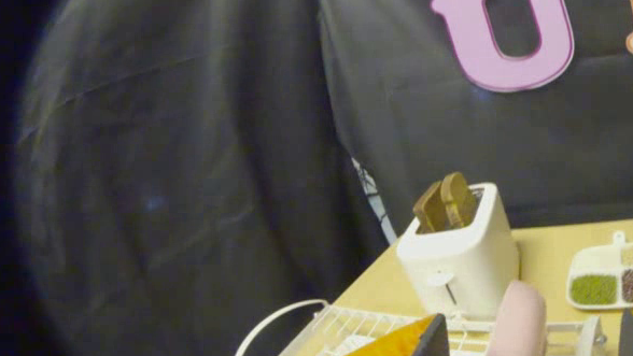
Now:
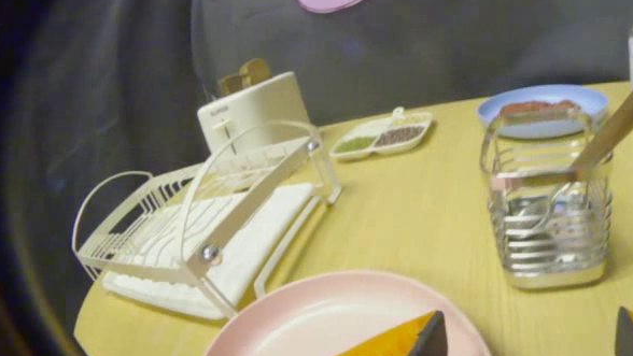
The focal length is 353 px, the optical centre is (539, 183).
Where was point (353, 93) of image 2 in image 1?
[542, 186]
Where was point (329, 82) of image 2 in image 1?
[516, 176]
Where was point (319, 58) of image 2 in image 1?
[501, 147]
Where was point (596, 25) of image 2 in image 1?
out of view
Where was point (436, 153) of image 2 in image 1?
out of view
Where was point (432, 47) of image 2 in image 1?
out of view
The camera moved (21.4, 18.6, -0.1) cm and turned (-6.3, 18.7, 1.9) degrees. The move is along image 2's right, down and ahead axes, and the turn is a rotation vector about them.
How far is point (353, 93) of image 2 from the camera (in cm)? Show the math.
In image 1: (542, 186)
Lens distortion: too large to triangulate
Depth by eye ≈ 78.2 cm
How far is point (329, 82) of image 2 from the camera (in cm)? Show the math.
In image 1: (516, 176)
Lens distortion: too large to triangulate
Depth by eye ≈ 75.7 cm
